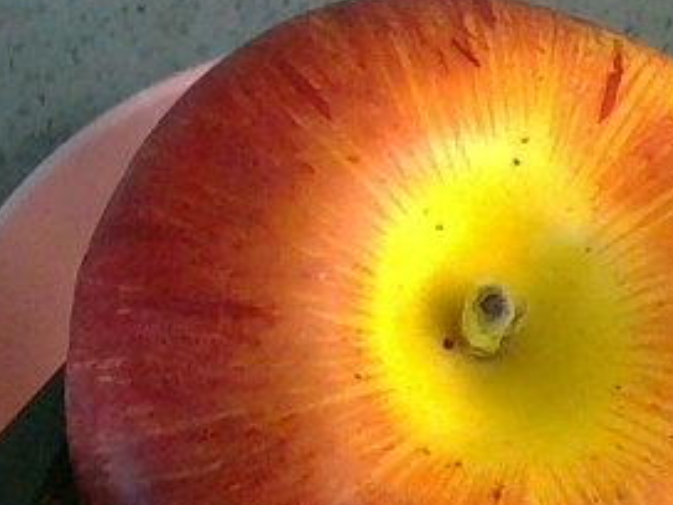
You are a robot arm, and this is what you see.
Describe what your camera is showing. A close-up from above of a red and yellow apple with a short stem, with a smooth pink object partly behind it, a speckled grey surface at the top and something dark at the lower left.
Is the point at x=624, y=132 at less than 20 centimetres from the camera? yes
Find the depth of the point at x=535, y=481. 7.3 centimetres
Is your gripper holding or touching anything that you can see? No gripper fingers can be clearly seen in view, so I can't tell whether it is touching anything.
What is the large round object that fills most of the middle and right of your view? A red and yellow apple.
What's the depth of the apple near x=461, y=362 in this frame? 7.7 centimetres
